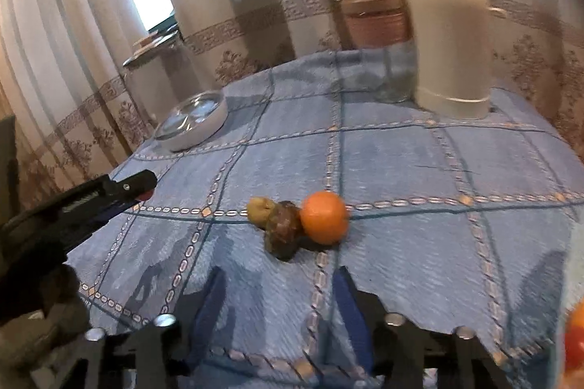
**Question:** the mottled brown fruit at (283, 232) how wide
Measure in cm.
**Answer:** 2.6 cm

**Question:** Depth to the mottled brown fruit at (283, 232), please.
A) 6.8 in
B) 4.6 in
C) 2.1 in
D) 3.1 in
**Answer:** A

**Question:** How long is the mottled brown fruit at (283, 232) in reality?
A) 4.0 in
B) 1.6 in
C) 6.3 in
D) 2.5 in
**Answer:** B

